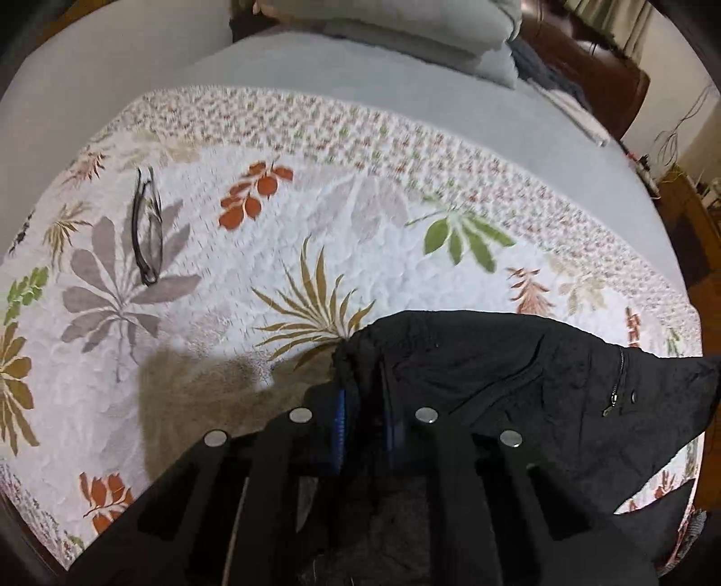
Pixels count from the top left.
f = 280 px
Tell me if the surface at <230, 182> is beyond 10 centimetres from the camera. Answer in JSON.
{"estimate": true}
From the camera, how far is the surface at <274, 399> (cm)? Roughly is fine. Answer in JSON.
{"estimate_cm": 17}
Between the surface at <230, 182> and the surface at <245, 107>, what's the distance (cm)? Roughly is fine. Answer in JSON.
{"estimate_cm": 17}
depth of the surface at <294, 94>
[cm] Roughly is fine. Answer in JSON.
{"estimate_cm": 34}
